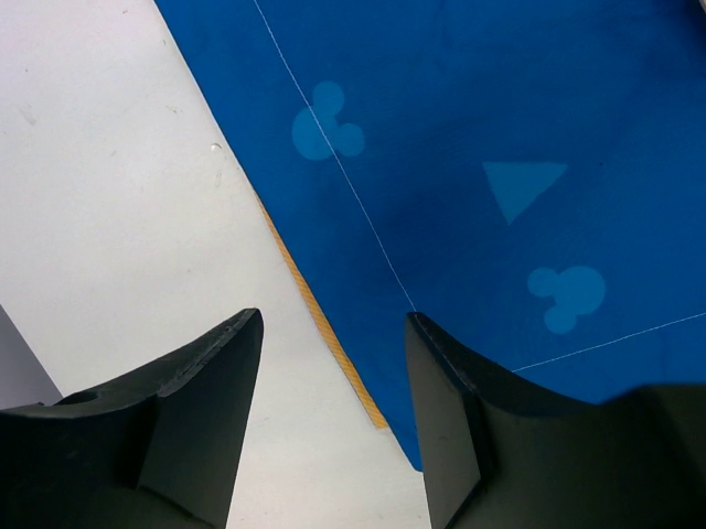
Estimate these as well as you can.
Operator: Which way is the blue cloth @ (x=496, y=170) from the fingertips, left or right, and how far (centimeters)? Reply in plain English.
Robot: Best guess: 7.2 cm right.
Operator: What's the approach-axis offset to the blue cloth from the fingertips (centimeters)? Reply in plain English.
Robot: About 7.7 cm along the axis.
